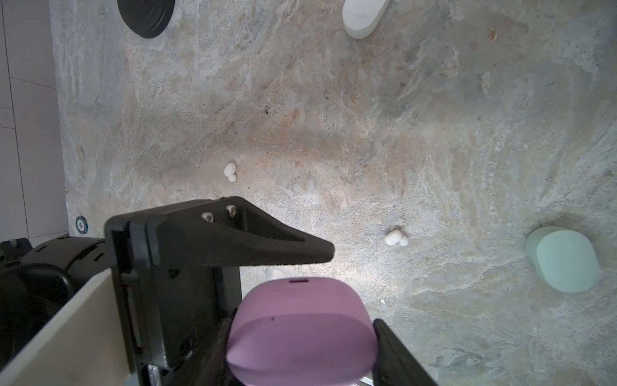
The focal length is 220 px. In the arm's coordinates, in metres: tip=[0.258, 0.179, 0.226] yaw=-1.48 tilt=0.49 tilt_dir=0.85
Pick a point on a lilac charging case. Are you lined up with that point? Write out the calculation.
Lilac charging case: pixel (300, 320)
Where the gripper would land: (300, 328)
Gap right in the image ≈ 0.005 m
Gap up in the image ≈ 0.015 m
Image right, in the arm's axes = (cos(yaw), sin(yaw)) = (cos(-1.48), sin(-1.48)) = (0.091, -0.996)
Image up, in the arm's axes = (-sin(yaw), cos(yaw)) = (0.996, 0.091)
Move = gap right × image right + gap up × image up = 0.005 × (0.091, -0.996) + 0.015 × (0.996, 0.091) = (0.015, -0.004) m
Target = tip + move = (0.258, 0.179) + (0.015, -0.004) = (0.273, 0.175) m
Length of the move = √(0.015² + (-0.004)²) = 0.016 m
Lined up (within 0.02 m)? 0.016 < 0.02, so yes
